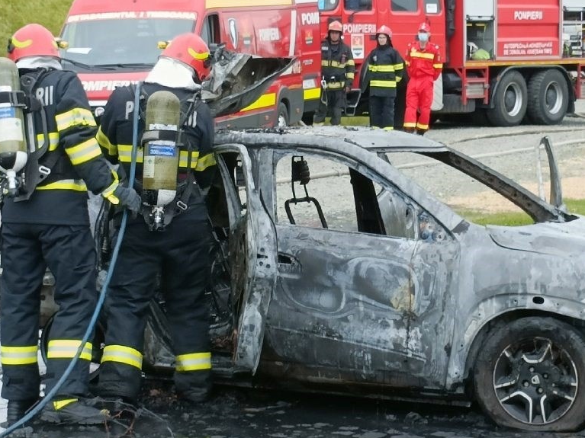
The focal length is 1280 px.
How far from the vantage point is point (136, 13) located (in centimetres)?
1575

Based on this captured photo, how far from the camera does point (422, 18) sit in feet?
73.0

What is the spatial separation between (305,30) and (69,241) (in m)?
13.5

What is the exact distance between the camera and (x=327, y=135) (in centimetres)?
650

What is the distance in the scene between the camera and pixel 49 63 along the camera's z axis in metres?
6.41

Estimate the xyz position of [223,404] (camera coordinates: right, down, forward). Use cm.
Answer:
(-37, 98, 674)

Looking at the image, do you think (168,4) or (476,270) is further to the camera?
(168,4)

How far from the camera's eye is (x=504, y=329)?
6037 millimetres

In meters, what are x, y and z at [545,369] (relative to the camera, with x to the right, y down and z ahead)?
(1.21, 0.72, 6.04)

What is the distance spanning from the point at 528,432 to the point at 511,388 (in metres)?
0.22

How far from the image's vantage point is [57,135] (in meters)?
6.28

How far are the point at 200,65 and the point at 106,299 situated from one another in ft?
4.25

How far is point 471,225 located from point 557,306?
578 millimetres

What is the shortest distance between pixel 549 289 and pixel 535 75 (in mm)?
19501

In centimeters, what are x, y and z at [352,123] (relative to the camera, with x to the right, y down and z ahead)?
(112, -178, 2375)

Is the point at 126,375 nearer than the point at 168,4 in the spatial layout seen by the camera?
Yes

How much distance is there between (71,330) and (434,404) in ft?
6.24

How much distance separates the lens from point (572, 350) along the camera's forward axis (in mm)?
5954

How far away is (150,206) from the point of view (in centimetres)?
634

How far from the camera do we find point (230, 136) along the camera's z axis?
6594mm

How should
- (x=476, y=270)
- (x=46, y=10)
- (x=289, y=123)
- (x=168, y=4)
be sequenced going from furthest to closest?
(x=46, y=10)
(x=289, y=123)
(x=168, y=4)
(x=476, y=270)

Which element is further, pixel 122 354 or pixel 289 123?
pixel 289 123

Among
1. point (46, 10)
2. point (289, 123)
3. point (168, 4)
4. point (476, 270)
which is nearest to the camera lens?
point (476, 270)
